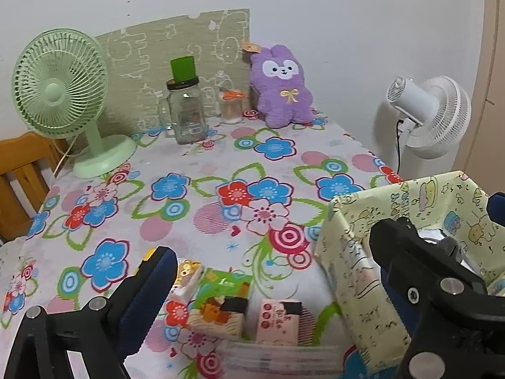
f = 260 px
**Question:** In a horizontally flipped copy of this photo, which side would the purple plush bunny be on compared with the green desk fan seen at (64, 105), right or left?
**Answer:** left

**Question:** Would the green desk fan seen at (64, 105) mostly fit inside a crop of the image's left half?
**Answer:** yes

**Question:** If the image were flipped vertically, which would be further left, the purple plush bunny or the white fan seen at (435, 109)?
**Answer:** the purple plush bunny

